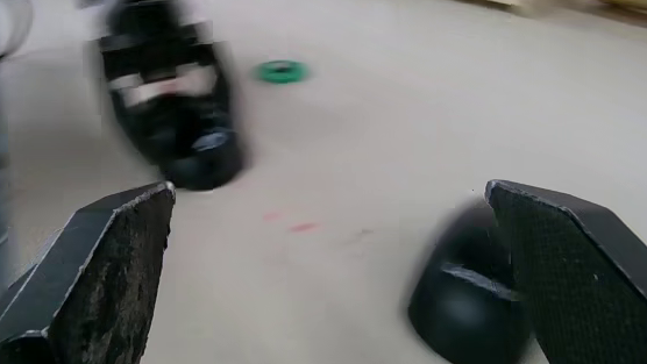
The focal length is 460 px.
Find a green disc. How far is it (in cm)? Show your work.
Location: (276, 71)
Opposite edges: (257, 72), (305, 72)
Size in the image = 305 - 257 = 48 px
True size: about 4.4 cm
Depth = focal length * true size / size in the image = 460 * 4.4 / 48 = 42.2 cm
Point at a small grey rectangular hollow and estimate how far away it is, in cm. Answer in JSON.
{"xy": [73, 301], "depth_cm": 5.9}
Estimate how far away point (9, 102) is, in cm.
36.7
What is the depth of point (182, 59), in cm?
30.0
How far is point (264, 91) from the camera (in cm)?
38.8
